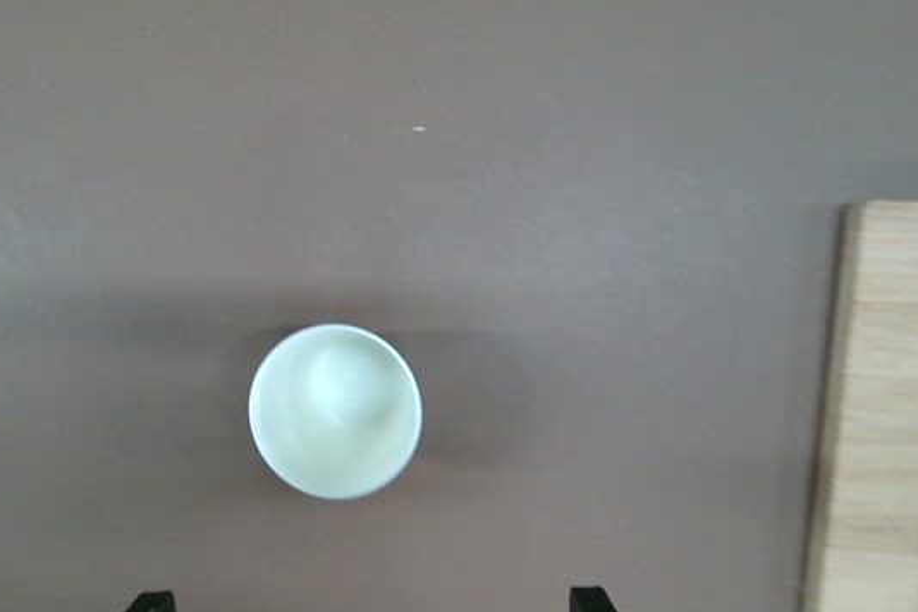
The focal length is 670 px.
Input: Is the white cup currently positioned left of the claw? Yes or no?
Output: yes
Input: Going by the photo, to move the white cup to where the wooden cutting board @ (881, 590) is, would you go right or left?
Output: right
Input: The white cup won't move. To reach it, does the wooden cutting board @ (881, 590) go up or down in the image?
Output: up
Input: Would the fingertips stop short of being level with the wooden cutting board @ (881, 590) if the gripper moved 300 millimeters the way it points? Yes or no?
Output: no
